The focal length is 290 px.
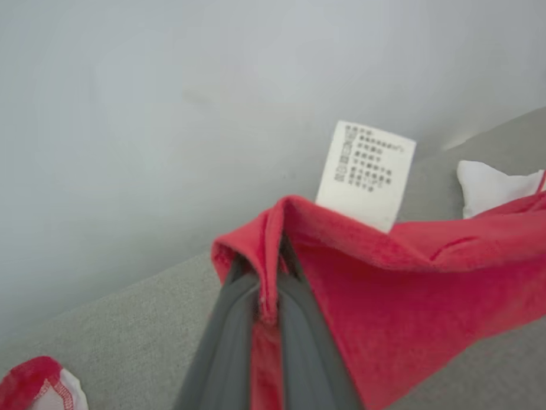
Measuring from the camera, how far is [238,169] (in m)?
0.429

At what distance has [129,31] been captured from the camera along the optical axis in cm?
27.4

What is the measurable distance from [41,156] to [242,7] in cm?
27.0

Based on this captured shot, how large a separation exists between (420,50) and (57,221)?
569 millimetres

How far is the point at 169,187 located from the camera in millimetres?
394

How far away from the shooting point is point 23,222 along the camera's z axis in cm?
32.7

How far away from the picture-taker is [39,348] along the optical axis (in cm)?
22.0

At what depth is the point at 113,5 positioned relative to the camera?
0.257 metres

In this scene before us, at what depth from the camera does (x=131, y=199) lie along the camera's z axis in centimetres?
37.8

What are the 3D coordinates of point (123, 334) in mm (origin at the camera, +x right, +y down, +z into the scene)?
(-121, 104, 221)

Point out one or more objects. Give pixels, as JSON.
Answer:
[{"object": "white care label", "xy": [366, 174]}]

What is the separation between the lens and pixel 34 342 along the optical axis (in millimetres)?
225

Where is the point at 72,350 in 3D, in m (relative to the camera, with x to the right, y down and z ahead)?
(-0.160, 0.116, 0.214)

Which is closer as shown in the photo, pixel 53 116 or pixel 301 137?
pixel 53 116

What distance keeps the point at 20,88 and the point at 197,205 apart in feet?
0.799

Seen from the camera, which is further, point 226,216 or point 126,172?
point 226,216

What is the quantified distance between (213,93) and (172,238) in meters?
0.231
